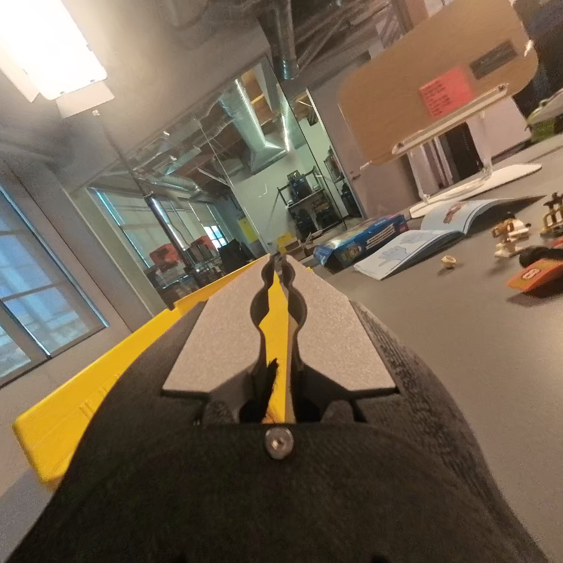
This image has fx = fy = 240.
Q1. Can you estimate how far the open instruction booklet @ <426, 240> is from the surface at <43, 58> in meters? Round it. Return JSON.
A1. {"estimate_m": 1.2}

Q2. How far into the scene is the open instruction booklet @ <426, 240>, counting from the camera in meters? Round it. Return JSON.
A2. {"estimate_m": 0.3}

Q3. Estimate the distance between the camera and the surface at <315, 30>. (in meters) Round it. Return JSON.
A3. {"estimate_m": 2.9}

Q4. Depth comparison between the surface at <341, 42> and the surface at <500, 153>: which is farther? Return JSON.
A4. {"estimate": "surface at <500, 153>"}

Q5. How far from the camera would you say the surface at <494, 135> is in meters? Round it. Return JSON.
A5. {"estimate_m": 3.8}

